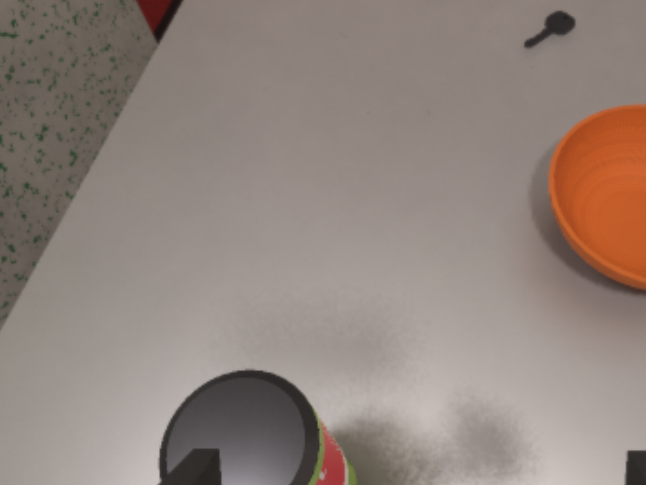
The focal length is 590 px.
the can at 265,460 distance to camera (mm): 192
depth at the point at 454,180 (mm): 394
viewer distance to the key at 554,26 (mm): 448
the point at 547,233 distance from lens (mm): 364
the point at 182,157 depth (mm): 438
